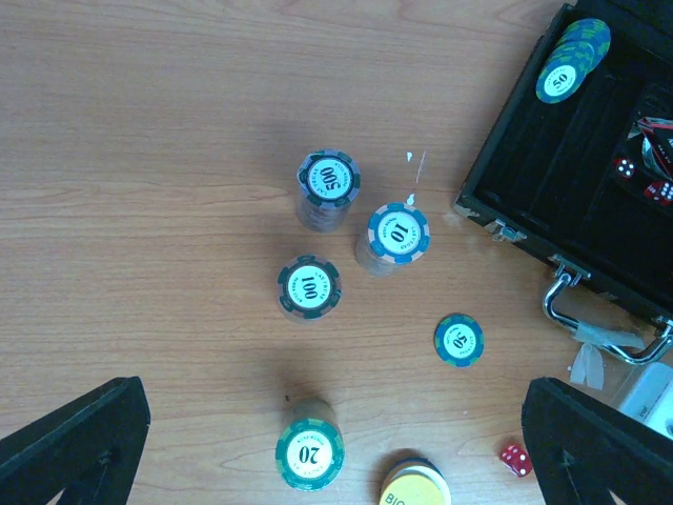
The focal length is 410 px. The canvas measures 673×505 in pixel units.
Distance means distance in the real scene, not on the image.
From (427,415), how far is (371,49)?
307 mm

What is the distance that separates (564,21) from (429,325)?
0.282 meters

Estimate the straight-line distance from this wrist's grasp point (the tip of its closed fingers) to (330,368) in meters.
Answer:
0.221

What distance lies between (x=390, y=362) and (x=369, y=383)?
23 mm

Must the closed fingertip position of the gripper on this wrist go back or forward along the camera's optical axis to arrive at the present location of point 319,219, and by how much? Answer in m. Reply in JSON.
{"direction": "forward", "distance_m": 0.193}

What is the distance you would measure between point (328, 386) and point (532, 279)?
0.187 meters

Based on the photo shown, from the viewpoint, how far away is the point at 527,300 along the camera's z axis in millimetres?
333

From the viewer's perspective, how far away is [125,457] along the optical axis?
0.086 metres

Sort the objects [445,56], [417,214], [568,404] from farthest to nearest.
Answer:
[445,56], [417,214], [568,404]

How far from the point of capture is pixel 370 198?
33.5 cm

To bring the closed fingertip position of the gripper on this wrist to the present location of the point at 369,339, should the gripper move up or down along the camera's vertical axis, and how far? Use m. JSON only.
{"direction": "down", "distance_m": 0.031}

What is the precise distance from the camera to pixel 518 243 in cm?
33.1

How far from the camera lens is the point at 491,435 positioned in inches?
12.28

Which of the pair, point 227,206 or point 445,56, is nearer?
point 227,206

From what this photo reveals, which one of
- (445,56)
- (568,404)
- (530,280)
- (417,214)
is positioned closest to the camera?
(568,404)

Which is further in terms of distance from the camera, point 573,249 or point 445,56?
point 445,56

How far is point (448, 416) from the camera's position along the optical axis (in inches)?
12.26

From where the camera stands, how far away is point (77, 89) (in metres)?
0.328

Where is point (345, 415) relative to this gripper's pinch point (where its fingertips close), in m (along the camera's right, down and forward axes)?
(0.009, 0.085, 0.210)

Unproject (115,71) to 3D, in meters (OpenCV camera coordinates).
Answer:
(-0.178, -0.150, 0.333)

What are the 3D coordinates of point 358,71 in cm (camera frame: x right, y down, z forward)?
(2.2, -15.8, 35.4)

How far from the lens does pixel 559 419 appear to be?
80 mm

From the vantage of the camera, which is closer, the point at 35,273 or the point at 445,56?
the point at 35,273

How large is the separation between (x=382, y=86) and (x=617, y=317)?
277 mm

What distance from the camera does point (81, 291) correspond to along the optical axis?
0.302 meters

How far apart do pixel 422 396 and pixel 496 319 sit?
0.282 ft

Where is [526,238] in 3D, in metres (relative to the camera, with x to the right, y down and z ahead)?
(0.148, -0.012, 0.313)
